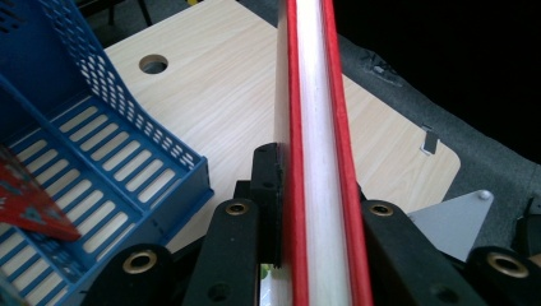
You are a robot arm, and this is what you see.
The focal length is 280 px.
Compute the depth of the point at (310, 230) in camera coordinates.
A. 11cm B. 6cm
B.
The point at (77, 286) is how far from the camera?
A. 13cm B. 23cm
B.
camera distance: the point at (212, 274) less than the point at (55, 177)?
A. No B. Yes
B.
